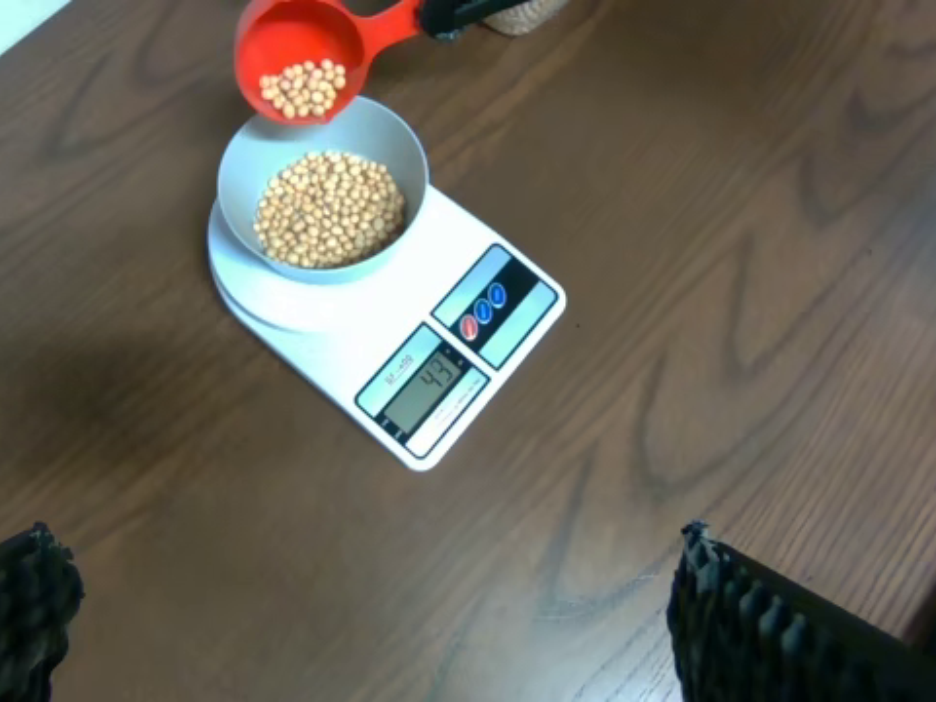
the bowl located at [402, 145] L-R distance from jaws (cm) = 1.6 right
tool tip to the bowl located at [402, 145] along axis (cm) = 32.6
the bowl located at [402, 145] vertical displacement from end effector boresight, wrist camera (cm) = 1.6 up
